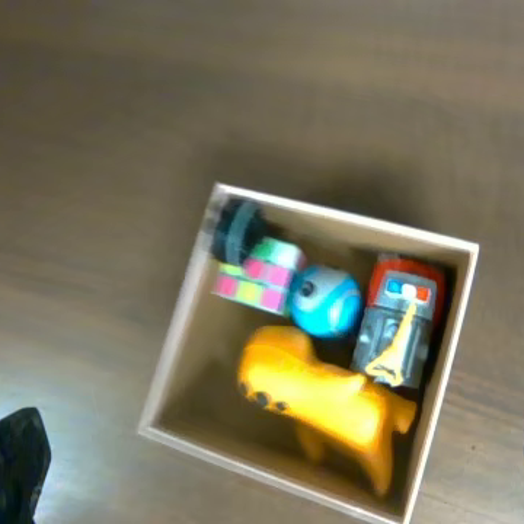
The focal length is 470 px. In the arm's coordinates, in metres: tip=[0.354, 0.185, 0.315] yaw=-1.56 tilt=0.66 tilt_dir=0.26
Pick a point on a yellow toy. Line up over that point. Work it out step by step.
Yellow toy: pixel (347, 412)
Spot straight below the gripper: (341, 383)
Error right in the image ≈ 0.004 m
Error up in the image ≈ -0.019 m
Image right, in the arm's axes = (cos(yaw), sin(yaw)) = (cos(-1.56), sin(-1.56)) = (0.011, -1.000)
Image up, in the arm's axes = (-sin(yaw), cos(yaw)) = (1.000, 0.011)
Move = error right * image right + error up * image up = 0.004 * (0.011, -1.000) + (-0.019) * (1.000, 0.011) = (-0.019, -0.004) m
Goal = tip + move = (0.354, 0.185) + (-0.019, -0.004) = (0.335, 0.181) m
Length of the move = sqrt((-0.019)^2 + (-0.004)^2) = 0.019 m
Lined up before moving (within 0.02 m)? 0.019 < 0.02, so yes
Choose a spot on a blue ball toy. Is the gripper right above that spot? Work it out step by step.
Blue ball toy: pixel (325, 293)
Spot straight below the gripper: (341, 383)
Error right in the image ≈ -0.011 m
Error up in the image ≈ 0.067 m
Image right, in the arm's axes = (cos(yaw), sin(yaw)) = (cos(-1.56), sin(-1.56)) = (0.011, -1.000)
Image up, in the arm's axes = (-sin(yaw), cos(yaw)) = (1.000, 0.011)
Move = error right * image right + error up * image up = -0.011 * (0.011, -1.000) + 0.067 * (1.000, 0.011) = (0.067, 0.012) m
Goal = tip + move = (0.354, 0.185) + (0.067, 0.012) = (0.421, 0.197) m
Length of the move = sqrt(0.067^2 + 0.012^2) = 0.068 m
Lined up (within 0.02 m)? 0.068 >= 0.02, so no
